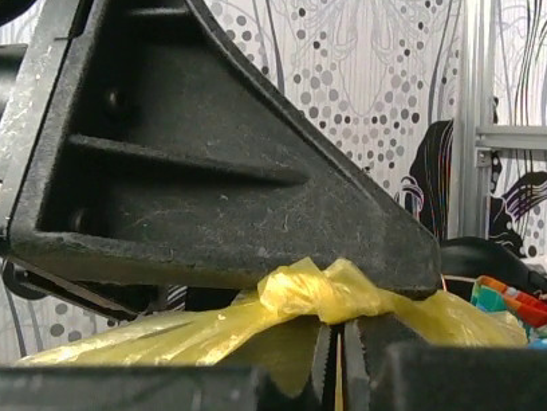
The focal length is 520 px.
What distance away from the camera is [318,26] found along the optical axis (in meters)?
0.67

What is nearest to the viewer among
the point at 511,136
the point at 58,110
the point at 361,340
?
the point at 361,340

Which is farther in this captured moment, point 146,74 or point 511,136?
point 511,136

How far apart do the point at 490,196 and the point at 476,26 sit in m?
0.25

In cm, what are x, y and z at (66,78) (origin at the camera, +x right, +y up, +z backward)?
(-4.7, 2.9, -12.4)

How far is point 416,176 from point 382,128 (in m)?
0.10

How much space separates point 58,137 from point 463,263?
57.3cm

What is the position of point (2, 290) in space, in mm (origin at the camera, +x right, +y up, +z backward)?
(-289, -91, -594)

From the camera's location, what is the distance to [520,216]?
70.3 cm

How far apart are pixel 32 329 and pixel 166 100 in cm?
55.9

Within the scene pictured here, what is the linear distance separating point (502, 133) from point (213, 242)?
678mm

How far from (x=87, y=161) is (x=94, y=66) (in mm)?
22

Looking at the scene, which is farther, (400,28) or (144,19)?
(400,28)

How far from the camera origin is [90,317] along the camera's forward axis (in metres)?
0.63

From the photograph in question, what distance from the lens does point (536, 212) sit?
2.213ft

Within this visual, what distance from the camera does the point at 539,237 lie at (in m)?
0.67

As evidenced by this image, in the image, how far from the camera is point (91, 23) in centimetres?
12.7

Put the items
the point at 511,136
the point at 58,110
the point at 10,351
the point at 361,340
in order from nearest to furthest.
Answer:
the point at 361,340 → the point at 58,110 → the point at 10,351 → the point at 511,136

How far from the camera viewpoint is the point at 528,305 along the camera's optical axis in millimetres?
584

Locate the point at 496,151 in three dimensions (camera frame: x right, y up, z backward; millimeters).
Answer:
(327, 80, -732)

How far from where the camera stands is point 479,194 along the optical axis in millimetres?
759

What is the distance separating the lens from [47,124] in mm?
121
